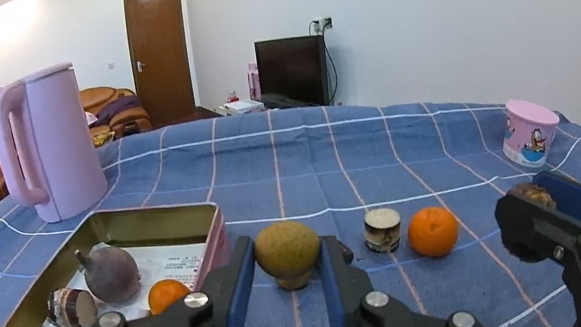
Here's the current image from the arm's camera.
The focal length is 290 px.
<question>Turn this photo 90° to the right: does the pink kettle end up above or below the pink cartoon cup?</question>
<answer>above</answer>
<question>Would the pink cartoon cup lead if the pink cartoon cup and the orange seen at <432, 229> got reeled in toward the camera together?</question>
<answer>no</answer>
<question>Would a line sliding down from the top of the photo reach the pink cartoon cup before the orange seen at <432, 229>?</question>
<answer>yes</answer>
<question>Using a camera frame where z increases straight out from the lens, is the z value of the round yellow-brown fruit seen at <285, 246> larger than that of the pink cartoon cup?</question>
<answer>no</answer>
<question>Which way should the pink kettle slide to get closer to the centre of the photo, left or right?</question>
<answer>right</answer>
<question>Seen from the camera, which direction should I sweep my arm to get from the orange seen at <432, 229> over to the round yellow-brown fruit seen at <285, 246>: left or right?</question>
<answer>left</answer>
